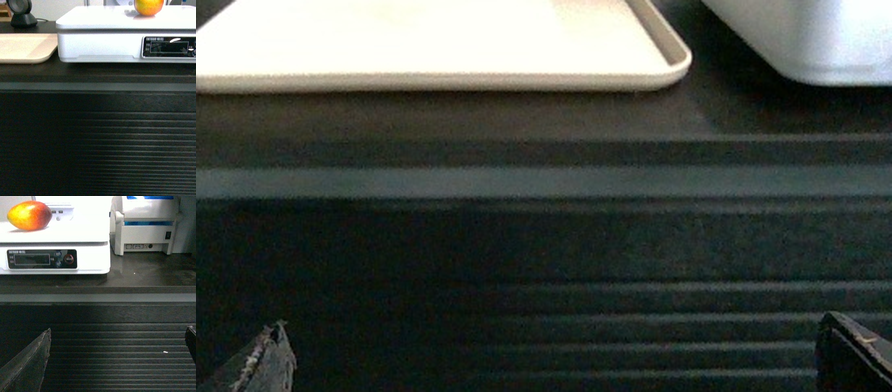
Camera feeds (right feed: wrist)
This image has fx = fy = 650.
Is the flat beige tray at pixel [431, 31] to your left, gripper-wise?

yep

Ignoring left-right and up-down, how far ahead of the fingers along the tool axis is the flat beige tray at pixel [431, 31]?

roughly 0.371 metres

